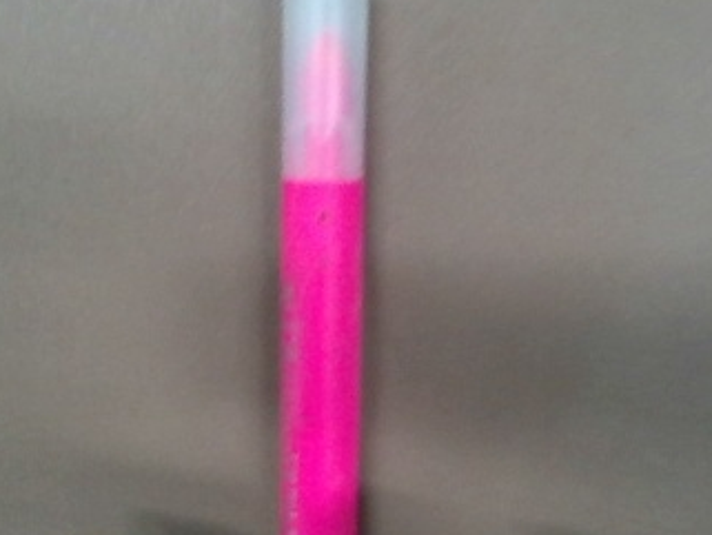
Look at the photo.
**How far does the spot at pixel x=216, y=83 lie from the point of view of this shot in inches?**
About 6.4 inches

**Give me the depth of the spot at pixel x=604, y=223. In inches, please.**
About 6.4 inches

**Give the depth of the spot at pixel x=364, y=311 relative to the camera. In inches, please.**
About 6.6 inches

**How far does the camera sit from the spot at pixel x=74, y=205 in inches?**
About 6.6 inches

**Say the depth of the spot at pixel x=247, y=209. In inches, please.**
About 6.5 inches

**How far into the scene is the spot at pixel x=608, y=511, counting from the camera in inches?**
About 6.8 inches

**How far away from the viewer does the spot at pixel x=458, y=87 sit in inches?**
About 6.3 inches

